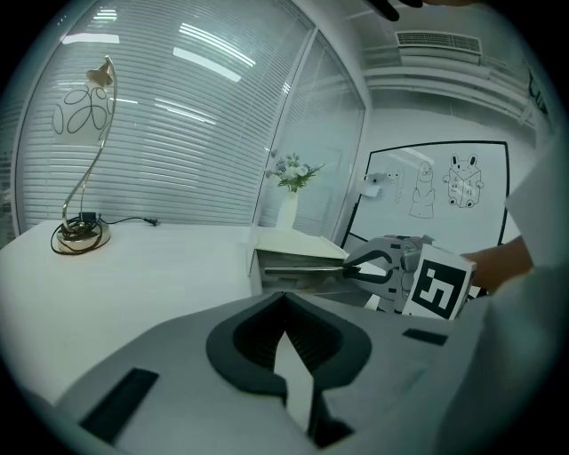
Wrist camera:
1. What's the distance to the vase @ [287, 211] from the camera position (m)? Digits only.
0.551
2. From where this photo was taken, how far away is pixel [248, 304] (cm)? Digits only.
8.2
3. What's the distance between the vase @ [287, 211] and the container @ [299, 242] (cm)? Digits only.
21.5
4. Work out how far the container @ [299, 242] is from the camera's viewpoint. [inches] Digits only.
14.3
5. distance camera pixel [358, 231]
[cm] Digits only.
121.6
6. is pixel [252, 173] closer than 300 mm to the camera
No
